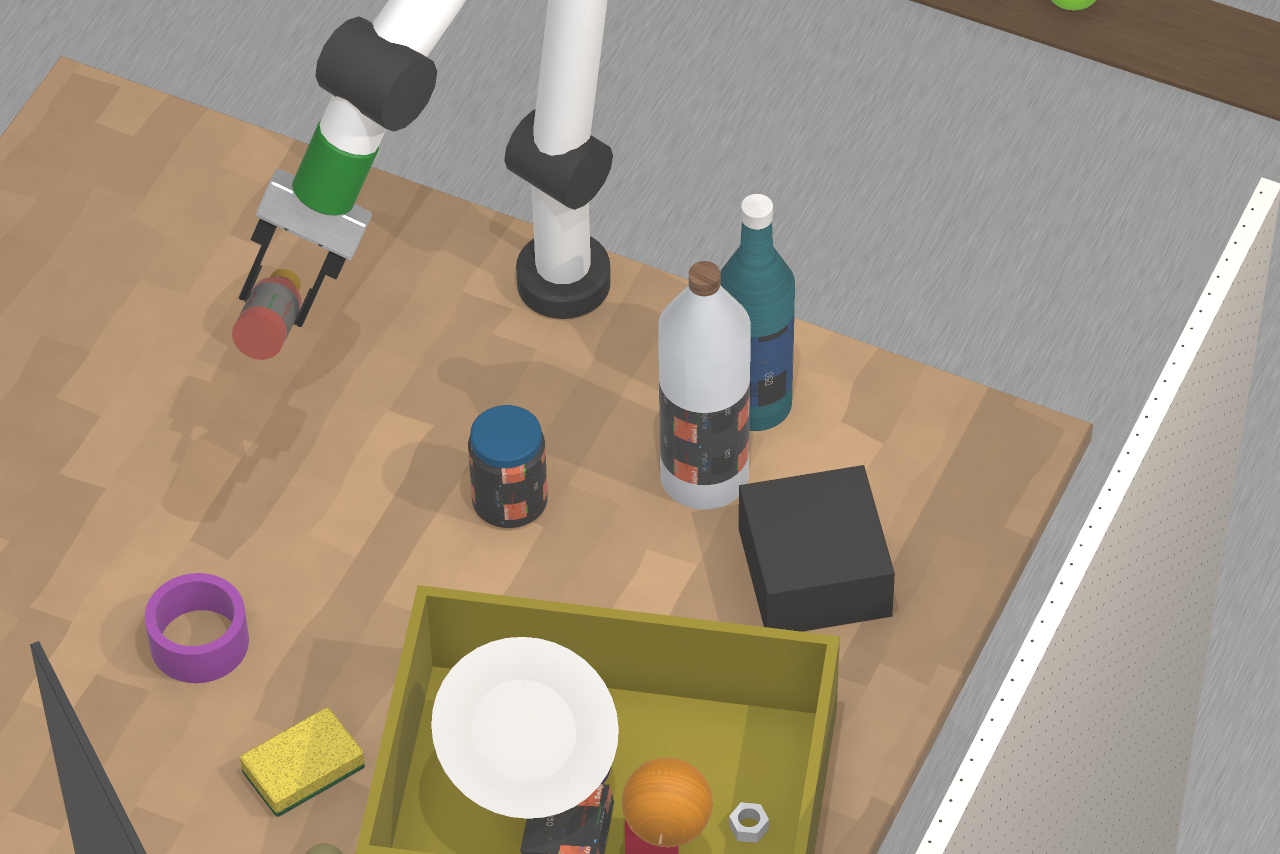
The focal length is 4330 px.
(1) Please tell me the depth of the point at 536,246 as seen from the camera.
Solution: About 4.38m.
(2) I want to know how far the point at 491,419 is from the camera.
Solution: About 4.20m.
(3) depth check: the bottle at pixel 704,392 vs the point at 943,215, which is farther
Solution: The point at 943,215.
(4) In the actual world, the nut at pixel 749,831 is how far from the bottle at pixel 704,392?
Solution: About 0.42m.
(5) Does the box at pixel 816,550 fall at a range of less than 2m from the camera? Write 1 for yes and 0 for no.
Solution: 0
